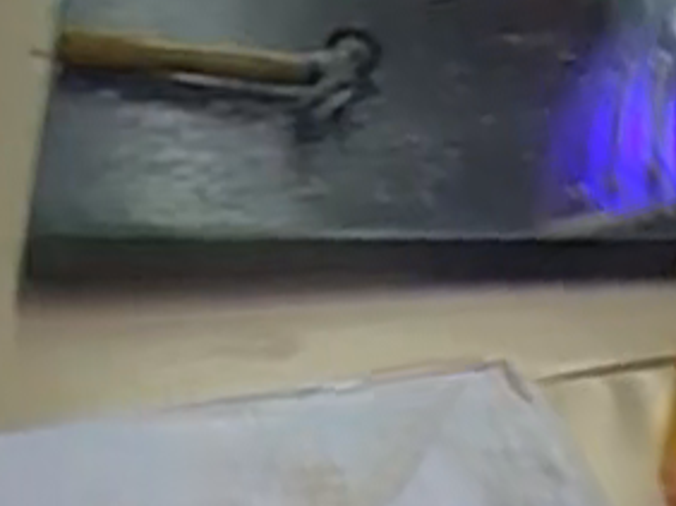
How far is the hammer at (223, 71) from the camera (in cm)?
85.8
